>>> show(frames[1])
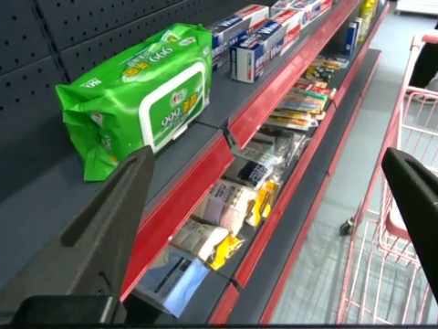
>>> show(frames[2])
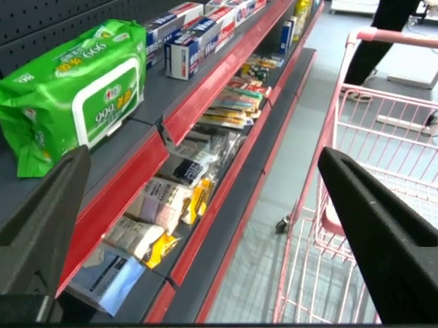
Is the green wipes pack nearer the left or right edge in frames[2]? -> left
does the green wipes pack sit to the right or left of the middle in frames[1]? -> left
